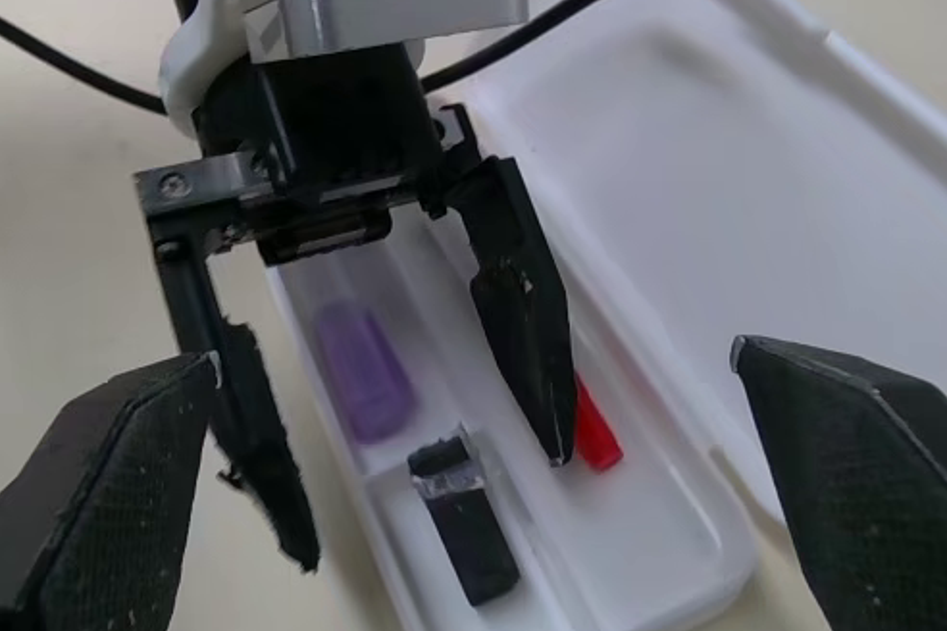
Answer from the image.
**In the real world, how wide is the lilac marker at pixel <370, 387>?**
About 1 in

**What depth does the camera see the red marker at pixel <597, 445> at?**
About 8 in

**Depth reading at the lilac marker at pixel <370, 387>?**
About 9 in

